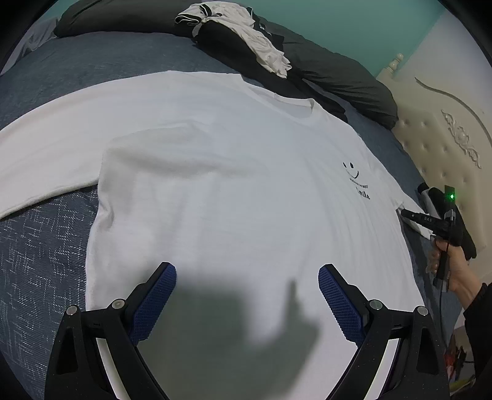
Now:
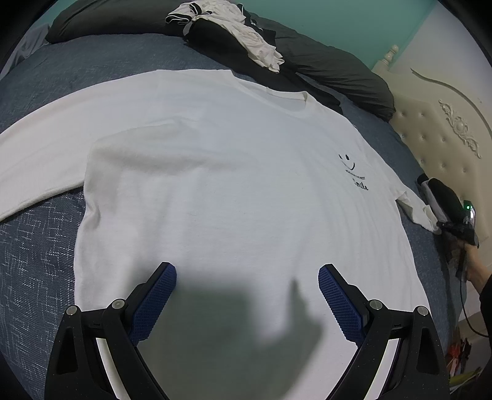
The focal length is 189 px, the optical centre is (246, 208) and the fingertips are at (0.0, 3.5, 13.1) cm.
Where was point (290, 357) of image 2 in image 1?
[286, 357]
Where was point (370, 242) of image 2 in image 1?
[371, 250]
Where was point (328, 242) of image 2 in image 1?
[330, 249]
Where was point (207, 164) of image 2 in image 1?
[220, 169]
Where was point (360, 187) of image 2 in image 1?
[362, 196]
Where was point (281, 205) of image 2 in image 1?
[288, 212]
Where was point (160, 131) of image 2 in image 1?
[174, 134]
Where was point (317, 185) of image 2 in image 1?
[322, 193]
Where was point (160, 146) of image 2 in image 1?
[175, 149]
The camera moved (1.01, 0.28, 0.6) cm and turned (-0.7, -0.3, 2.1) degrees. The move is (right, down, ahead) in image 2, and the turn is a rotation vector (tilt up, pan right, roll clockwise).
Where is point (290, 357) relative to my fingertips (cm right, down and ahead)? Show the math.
Same point in image 1: (286, 357)
Lens distortion: too large to triangulate
Estimated depth ≈ 11.1 cm
Right of the camera ≈ 3.4 cm
Down from the camera ≈ 11.6 cm
Offset = (right, down, depth) − fingertips = (3.4, 11.6, 11.1) − (0.0, 3.5, 13.1) = (3.4, 8.1, -2.0) cm
If I closed now, would that point be between the fingertips? no
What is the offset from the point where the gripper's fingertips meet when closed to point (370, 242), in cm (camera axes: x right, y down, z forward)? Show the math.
Same point in image 1: (371, 250)
Lens distortion: too large to triangulate
Estimated depth ≈ 21.5 cm
Right of the camera ≈ 17.0 cm
Down from the camera ≈ 4.6 cm
Offset = (right, down, depth) − fingertips = (17.0, 4.6, 21.5) − (0.0, 3.5, 13.1) = (17.0, 1.1, 8.4) cm
If I closed now, would that point be between the fingertips? no
